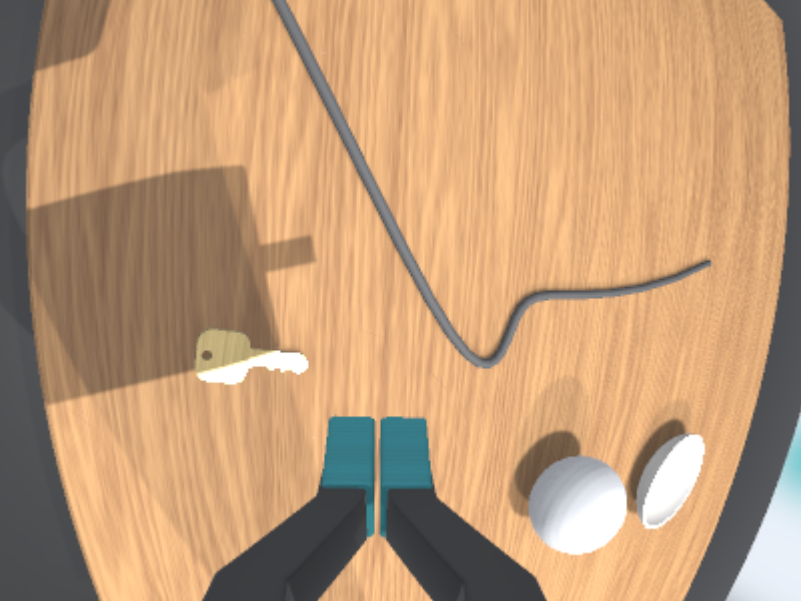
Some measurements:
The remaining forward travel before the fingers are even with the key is 0.07 meters.
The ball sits 0.17 meters from the gripper's fingertips.
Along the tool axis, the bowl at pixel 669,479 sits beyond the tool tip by 0.14 meters.
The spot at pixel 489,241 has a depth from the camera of 0.22 meters.
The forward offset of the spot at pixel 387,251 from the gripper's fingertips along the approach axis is 0.11 meters.
